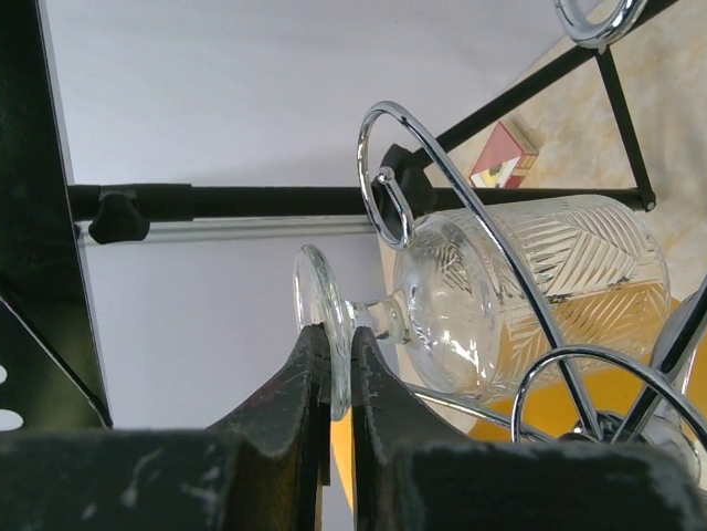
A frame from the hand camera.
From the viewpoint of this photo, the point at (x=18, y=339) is 25.0 cm away.
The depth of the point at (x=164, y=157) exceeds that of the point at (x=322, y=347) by 55.0 cm.
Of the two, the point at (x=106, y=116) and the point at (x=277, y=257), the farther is the point at (x=277, y=257).
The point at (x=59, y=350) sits 25.1 cm from the camera.
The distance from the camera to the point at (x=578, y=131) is 49.3 cm.
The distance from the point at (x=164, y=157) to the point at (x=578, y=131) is 52.9 cm.
